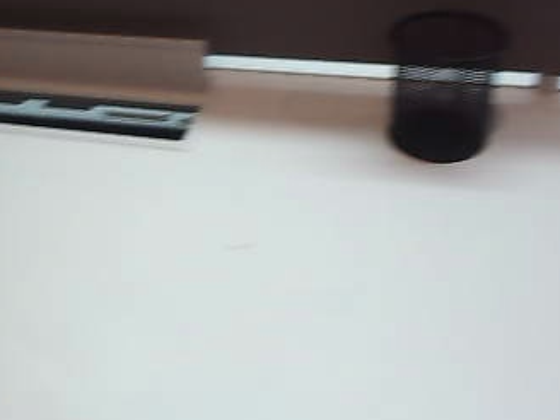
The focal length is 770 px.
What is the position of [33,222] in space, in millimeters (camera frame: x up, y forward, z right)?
(-11, 628, -205)

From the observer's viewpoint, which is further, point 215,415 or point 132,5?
point 132,5

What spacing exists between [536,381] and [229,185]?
28.8 centimetres

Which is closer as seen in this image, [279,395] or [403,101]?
[279,395]

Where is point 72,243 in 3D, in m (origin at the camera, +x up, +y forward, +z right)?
(-0.027, 0.608, -0.166)

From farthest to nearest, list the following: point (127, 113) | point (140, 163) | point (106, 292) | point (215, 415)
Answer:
1. point (127, 113)
2. point (140, 163)
3. point (106, 292)
4. point (215, 415)

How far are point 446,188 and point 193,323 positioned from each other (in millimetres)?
248

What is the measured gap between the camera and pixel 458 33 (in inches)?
26.18

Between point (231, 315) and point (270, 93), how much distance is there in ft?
1.008

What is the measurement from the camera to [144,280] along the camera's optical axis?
573 mm

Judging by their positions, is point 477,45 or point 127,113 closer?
point 477,45

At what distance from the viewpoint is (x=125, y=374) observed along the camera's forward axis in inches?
19.86

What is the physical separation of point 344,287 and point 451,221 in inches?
4.45

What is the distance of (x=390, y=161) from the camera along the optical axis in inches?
27.14

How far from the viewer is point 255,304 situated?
55.4 centimetres

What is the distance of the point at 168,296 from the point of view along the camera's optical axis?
22.06 inches

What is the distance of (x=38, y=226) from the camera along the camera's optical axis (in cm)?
62.6

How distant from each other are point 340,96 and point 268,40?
0.090 m

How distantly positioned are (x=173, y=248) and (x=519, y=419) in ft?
0.887

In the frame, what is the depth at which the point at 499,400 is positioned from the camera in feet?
1.609

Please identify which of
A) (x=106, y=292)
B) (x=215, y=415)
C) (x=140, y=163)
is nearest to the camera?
(x=215, y=415)

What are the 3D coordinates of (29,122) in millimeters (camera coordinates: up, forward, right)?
(88, 753, -249)

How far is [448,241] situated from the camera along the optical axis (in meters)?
0.605
